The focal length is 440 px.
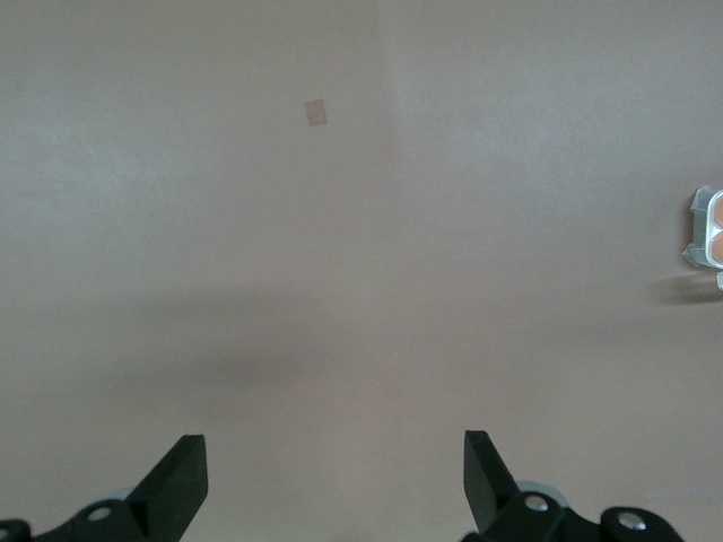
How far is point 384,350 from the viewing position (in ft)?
1.957

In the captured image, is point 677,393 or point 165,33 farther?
point 677,393

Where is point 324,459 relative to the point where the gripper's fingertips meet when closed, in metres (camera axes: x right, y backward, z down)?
(-0.047, -0.460, 0.200)

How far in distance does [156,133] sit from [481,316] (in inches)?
19.07

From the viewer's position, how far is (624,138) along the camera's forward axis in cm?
54.9

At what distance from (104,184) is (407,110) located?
0.401 m

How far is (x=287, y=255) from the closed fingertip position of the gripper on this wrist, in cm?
43.2

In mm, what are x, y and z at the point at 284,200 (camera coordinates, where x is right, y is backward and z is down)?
(-104, -565, -97)

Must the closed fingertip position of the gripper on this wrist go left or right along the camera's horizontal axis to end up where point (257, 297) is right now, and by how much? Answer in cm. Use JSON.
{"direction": "left", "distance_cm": 13.4}

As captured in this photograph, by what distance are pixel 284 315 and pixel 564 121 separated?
1.438ft

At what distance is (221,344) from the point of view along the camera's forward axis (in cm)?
59.7

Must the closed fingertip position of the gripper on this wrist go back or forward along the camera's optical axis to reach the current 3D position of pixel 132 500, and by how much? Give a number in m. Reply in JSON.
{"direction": "back", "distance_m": 0.051}

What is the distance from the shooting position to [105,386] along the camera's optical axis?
1.999ft

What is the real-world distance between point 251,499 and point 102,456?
0.224m

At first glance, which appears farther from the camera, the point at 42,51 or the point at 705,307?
the point at 705,307

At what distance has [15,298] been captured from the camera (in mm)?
589

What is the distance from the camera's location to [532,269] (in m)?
0.577

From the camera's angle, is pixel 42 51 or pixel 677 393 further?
pixel 677 393

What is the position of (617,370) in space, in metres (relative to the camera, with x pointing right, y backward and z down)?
(0.347, -0.598, 0.131)

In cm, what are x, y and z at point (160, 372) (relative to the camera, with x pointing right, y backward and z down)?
(-28.3, -60.5, 13.4)

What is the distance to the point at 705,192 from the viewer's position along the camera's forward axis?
55.1 centimetres

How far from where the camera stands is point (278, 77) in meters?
0.540

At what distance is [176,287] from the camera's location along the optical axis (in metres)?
0.585

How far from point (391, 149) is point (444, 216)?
0.109 metres

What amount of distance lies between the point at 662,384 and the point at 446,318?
1.039 ft
